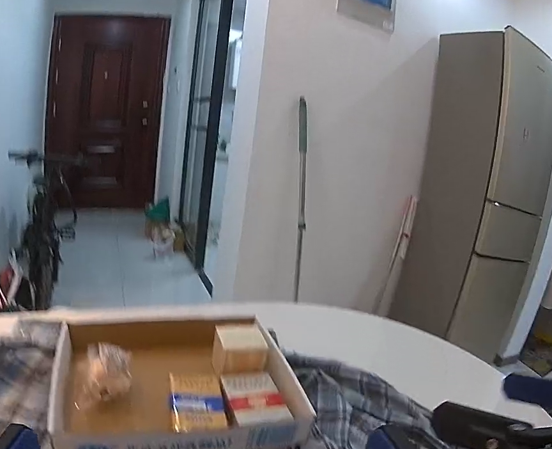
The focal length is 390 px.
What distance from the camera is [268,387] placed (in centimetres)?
37.9

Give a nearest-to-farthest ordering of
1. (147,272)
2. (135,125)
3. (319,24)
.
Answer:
(319,24), (147,272), (135,125)

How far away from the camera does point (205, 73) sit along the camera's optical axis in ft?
8.946

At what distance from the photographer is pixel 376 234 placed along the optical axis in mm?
1962

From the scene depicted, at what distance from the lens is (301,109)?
5.367 feet

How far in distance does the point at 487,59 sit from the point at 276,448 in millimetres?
1876

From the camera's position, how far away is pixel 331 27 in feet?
5.246

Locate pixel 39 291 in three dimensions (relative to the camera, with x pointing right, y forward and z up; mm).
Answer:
(-1122, 1616, -285)

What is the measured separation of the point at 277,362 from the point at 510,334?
2.227 metres

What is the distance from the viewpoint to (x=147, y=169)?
13.292 feet

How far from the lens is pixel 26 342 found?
367 mm

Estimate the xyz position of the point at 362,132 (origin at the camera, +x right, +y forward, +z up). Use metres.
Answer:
(0.410, 1.785, 0.441)

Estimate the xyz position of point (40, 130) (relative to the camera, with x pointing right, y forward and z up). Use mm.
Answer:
(-2201, 3273, 1032)

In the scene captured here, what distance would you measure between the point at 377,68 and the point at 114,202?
3.182m

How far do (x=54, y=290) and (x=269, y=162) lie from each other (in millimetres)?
1514

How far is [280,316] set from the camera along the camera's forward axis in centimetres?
62.4

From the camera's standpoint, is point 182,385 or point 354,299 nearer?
point 182,385

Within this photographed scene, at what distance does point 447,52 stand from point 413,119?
0.437m

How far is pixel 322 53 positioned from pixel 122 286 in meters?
1.768

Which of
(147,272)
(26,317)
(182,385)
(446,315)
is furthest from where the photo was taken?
(147,272)

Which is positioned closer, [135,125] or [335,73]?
[335,73]

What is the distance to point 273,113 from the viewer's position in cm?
160.0

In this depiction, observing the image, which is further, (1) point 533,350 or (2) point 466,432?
(1) point 533,350
